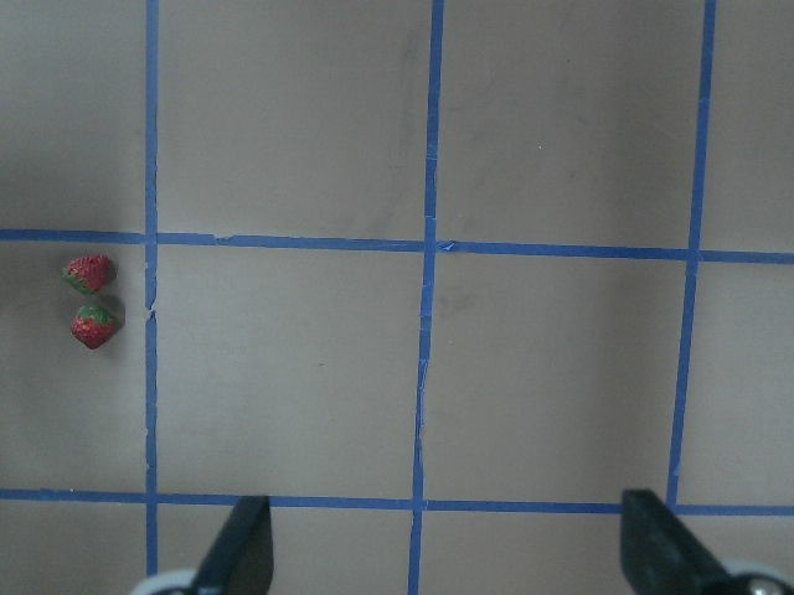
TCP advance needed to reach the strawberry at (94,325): 31.9 centimetres
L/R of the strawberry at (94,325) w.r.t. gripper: left
